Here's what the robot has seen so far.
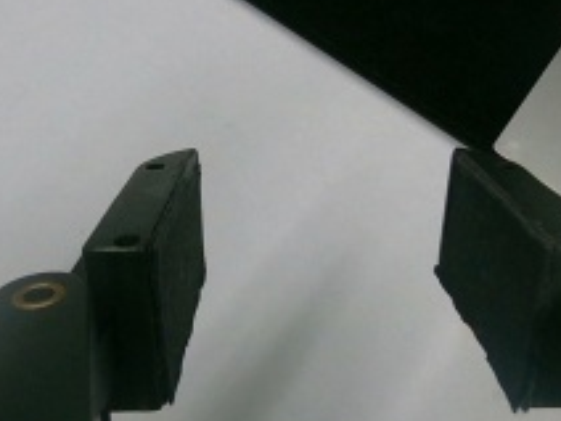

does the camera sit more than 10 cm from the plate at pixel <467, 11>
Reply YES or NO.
YES.
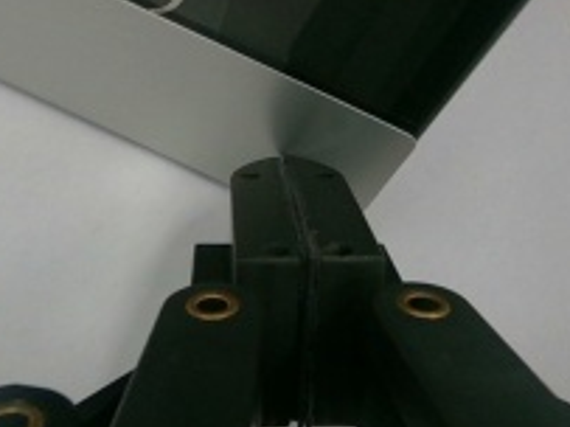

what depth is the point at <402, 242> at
11.9 cm.
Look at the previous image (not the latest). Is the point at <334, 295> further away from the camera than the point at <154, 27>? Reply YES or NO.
NO.
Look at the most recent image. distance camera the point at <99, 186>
10.9 cm.
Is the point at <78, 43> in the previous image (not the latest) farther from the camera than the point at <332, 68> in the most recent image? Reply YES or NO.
YES.
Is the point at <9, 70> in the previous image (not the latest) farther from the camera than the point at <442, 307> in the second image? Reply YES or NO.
YES.
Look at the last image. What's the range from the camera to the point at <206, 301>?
7.2 cm.
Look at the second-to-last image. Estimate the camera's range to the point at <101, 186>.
16.2 cm.
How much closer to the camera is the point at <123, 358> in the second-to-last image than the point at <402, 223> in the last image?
4.1 cm.
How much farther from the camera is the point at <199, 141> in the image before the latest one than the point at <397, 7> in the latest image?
9.2 cm.
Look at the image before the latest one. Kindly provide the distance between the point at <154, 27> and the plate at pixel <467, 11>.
11.2 cm.
